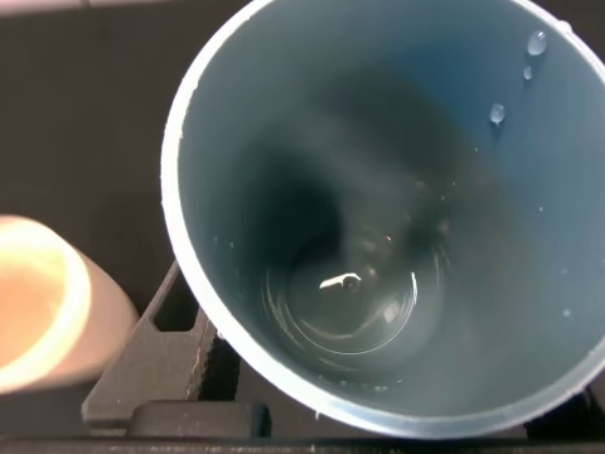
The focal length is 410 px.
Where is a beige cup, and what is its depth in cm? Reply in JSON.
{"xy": [33, 317], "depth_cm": 21.8}
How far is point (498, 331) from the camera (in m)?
0.09
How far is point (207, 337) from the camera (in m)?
0.08
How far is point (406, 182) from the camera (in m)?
0.13
